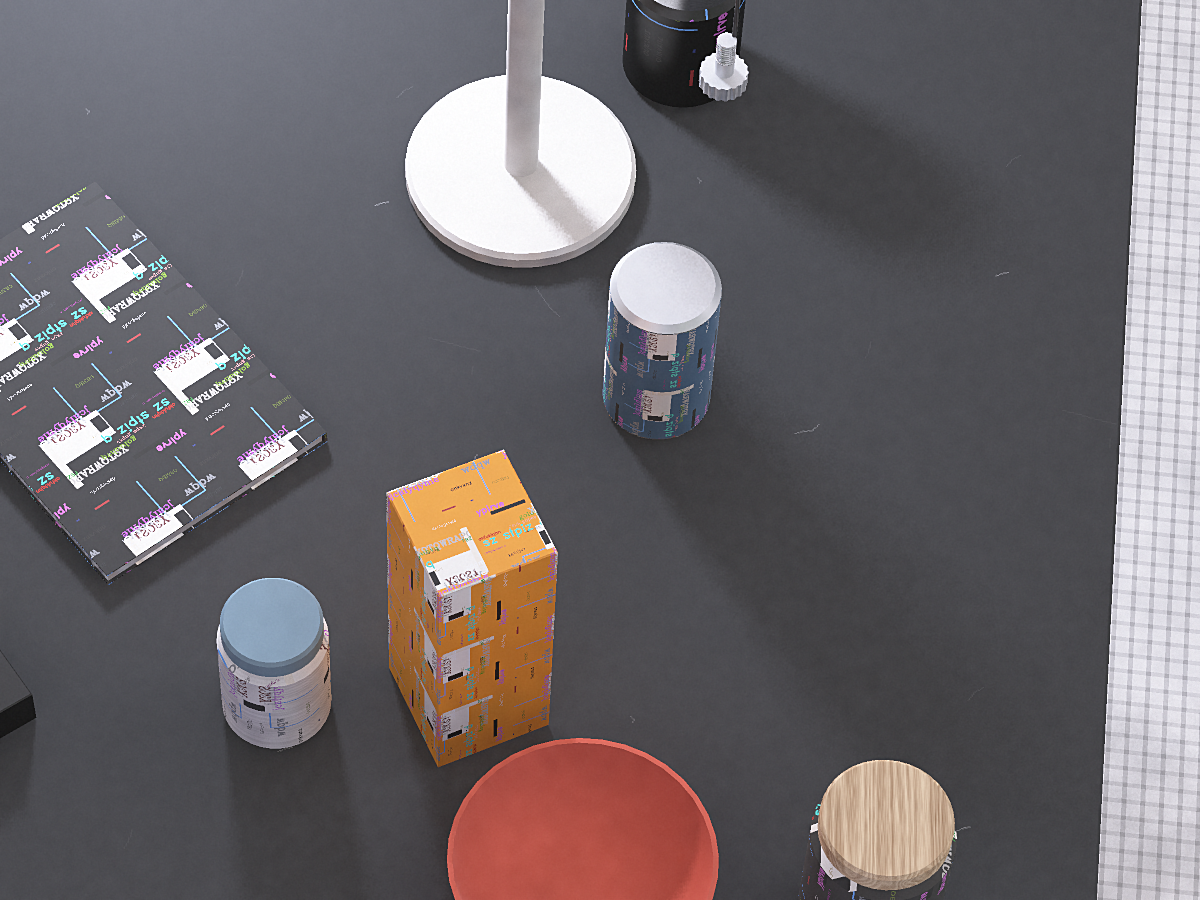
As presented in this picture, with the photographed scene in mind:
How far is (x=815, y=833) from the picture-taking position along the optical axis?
2145 mm

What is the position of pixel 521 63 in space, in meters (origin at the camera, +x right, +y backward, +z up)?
(-0.048, -2.405, 0.234)

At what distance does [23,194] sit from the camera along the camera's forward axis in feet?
8.195

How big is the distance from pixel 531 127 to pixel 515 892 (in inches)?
19.70

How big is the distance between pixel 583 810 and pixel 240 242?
455mm

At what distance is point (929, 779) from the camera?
84.47 inches

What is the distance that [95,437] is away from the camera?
238.9cm

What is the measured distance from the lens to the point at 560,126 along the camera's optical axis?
99.39 inches

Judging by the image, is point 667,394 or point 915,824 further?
point 667,394

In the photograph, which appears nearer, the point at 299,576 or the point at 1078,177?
the point at 299,576

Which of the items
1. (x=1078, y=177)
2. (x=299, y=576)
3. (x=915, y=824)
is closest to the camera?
(x=915, y=824)

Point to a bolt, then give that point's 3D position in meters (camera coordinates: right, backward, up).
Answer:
(723, 71), at (0.073, -2.337, 0.223)

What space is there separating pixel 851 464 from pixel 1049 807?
0.255 m

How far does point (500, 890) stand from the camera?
2.239m

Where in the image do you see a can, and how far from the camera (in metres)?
(661,340), 2.321 metres

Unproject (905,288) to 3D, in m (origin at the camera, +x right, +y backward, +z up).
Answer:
(0.191, -2.484, 0.101)

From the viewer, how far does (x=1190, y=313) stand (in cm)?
362.3

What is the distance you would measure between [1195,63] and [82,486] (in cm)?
170.5

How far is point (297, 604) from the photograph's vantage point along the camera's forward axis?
2231 millimetres
